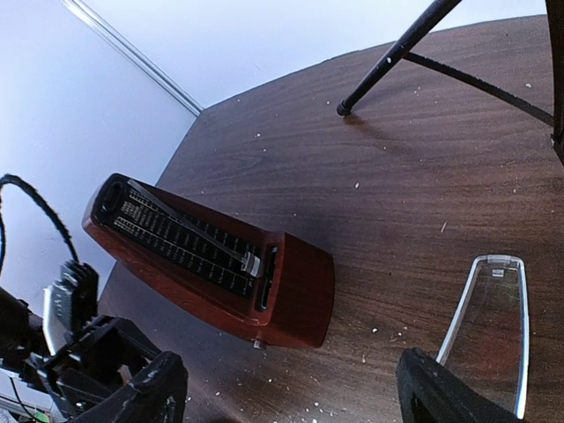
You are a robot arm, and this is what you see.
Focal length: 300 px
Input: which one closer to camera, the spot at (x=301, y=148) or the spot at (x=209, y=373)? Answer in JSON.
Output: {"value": "spot at (x=209, y=373)"}
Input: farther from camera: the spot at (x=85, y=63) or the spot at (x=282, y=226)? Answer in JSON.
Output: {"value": "spot at (x=85, y=63)"}
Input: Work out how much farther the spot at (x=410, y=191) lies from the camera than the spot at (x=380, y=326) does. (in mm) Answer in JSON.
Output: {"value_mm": 47}
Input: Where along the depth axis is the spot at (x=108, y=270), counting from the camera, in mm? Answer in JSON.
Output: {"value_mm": 690}
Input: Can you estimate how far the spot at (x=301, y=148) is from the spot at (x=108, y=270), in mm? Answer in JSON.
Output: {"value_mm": 621}
